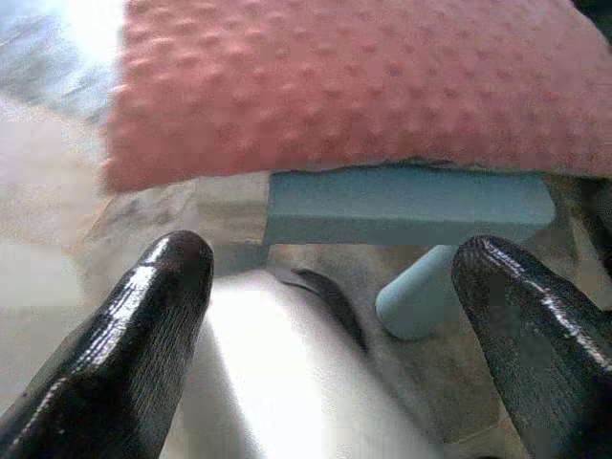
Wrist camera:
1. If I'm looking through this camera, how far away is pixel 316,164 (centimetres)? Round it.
24
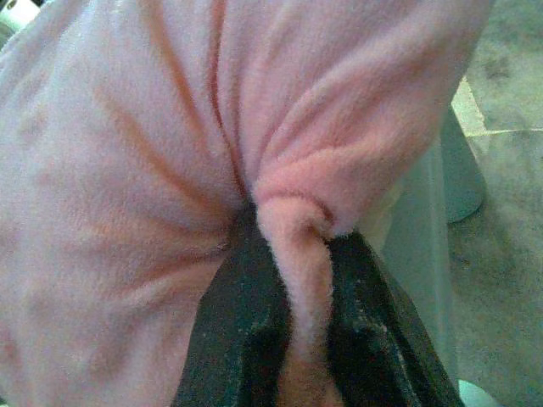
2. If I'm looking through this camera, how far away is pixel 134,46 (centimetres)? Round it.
8
